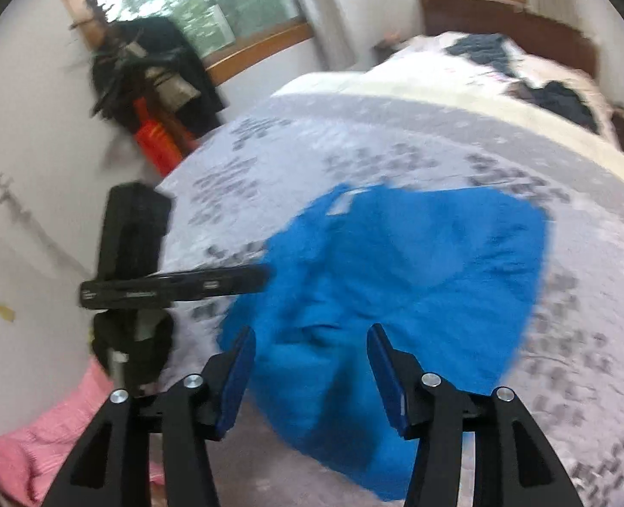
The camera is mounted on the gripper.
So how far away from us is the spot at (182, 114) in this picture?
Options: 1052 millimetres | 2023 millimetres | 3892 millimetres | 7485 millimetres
1052 millimetres
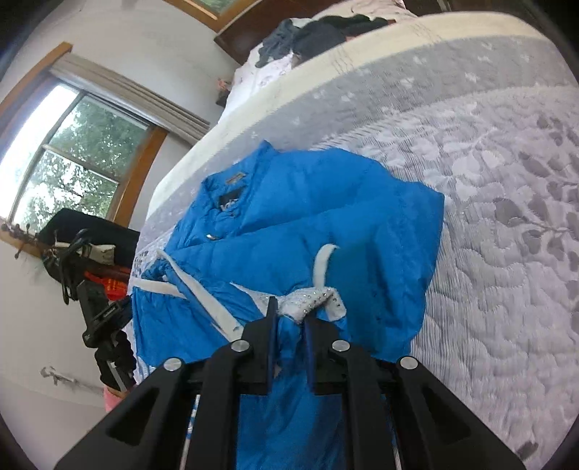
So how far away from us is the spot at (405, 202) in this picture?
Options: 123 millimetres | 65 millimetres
123 millimetres
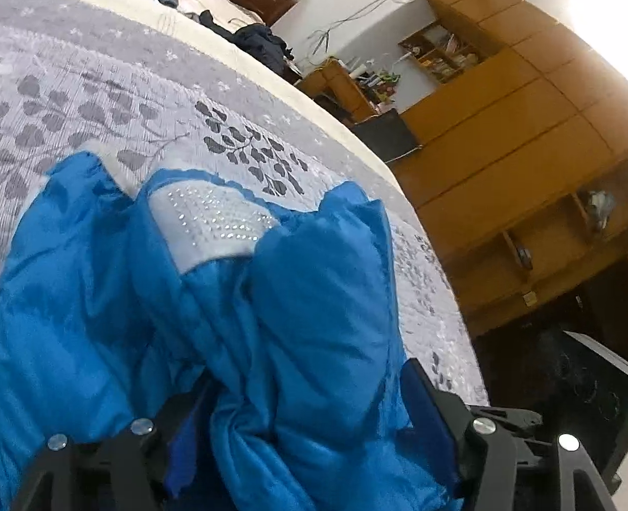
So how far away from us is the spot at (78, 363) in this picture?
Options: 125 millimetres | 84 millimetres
84 millimetres
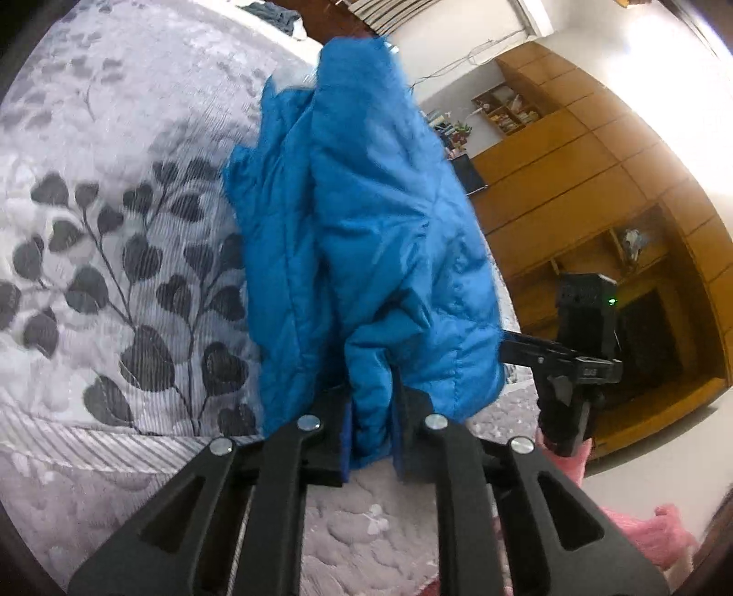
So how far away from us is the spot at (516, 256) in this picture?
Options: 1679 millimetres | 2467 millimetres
1679 millimetres
